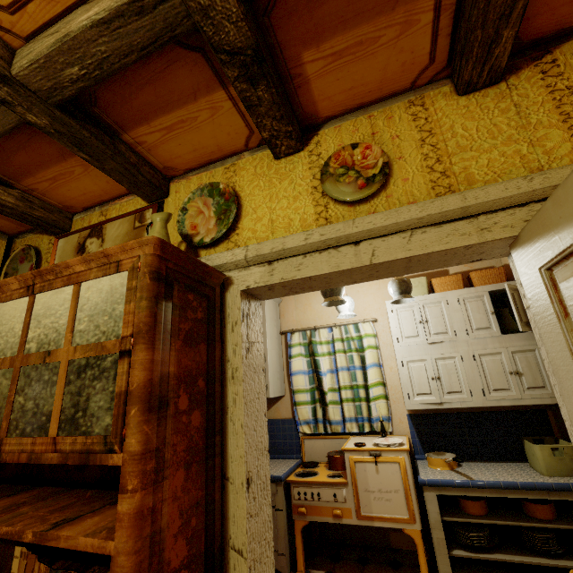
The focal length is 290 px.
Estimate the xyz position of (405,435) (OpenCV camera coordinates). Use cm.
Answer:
(129, 163, 312)

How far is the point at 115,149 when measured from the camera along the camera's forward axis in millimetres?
1393

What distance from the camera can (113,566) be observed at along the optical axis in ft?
2.35

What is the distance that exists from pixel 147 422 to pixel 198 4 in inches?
49.1

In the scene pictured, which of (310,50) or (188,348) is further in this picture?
(310,50)

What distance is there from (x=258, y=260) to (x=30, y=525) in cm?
115

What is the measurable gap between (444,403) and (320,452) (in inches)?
60.5

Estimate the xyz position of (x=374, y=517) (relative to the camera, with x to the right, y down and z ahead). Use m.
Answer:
(0.78, 2.05, 2.55)

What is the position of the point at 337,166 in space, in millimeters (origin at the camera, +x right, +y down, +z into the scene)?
(238, -557, 1326)

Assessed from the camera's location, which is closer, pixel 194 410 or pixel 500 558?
pixel 194 410

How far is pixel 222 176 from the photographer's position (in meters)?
1.59

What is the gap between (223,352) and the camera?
1.25 metres

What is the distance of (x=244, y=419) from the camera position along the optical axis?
3.77 feet

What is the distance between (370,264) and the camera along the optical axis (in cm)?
113

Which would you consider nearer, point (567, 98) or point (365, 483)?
point (567, 98)

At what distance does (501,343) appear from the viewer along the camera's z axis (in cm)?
270

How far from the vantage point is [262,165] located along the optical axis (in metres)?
1.51

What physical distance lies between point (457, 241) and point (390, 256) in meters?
0.23

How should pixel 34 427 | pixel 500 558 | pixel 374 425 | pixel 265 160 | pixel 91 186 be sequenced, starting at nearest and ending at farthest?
pixel 34 427 → pixel 265 160 → pixel 91 186 → pixel 500 558 → pixel 374 425

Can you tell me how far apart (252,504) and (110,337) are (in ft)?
2.68

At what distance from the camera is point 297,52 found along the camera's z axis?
44.2 inches

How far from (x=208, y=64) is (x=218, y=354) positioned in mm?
1175

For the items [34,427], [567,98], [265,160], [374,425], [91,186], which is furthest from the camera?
[374,425]
